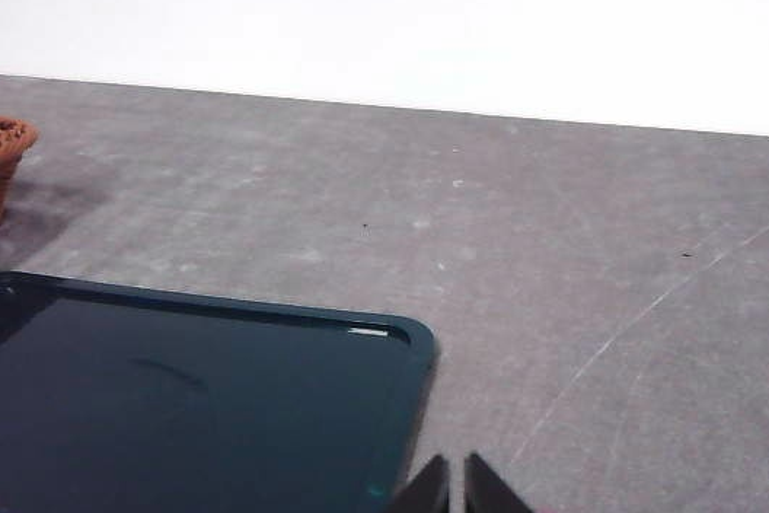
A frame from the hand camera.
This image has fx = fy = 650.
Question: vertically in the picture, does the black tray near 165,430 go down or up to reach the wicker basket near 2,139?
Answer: Up.

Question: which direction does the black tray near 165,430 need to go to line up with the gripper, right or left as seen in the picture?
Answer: Right.

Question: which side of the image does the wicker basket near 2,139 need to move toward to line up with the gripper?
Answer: Right.

